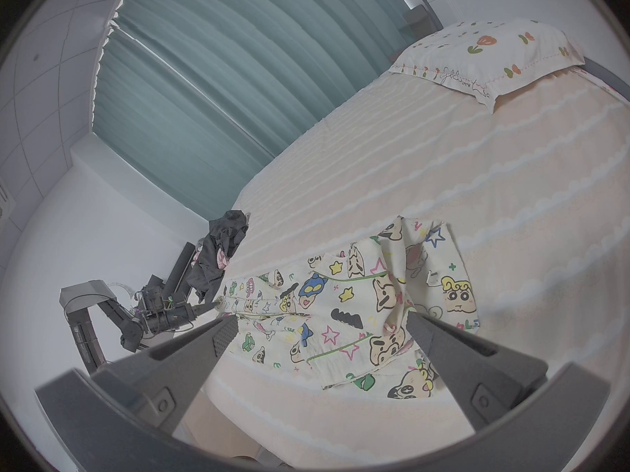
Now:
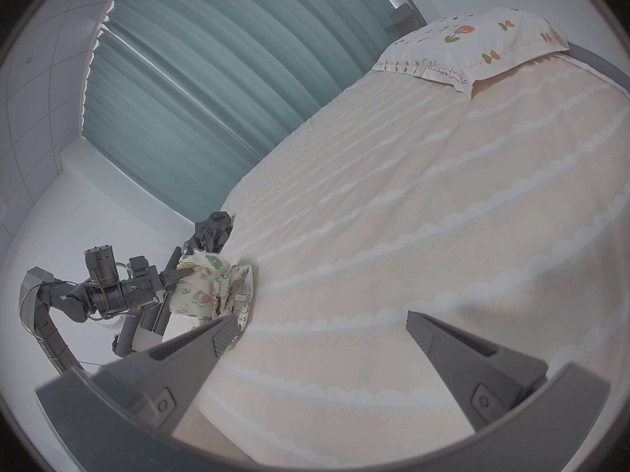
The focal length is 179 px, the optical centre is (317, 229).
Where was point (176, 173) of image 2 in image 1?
[187, 170]
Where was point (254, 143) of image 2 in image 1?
[266, 142]
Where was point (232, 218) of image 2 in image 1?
[247, 217]
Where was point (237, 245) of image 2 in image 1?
[255, 245]
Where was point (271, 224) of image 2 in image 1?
[292, 227]
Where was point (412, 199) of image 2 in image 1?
[443, 211]
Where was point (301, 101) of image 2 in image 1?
[315, 100]
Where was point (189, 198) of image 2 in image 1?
[200, 195]
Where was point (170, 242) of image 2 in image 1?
[180, 238]
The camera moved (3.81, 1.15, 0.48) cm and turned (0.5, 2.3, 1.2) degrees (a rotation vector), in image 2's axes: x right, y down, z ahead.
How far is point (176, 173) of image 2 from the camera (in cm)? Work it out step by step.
Match in image 1: (187, 170)
Lens distortion: too large to triangulate
Estimated depth ~ 172.7 cm
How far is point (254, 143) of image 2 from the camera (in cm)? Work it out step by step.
Match in image 1: (266, 142)
Lens distortion: too large to triangulate
Estimated depth ~ 151.6 cm
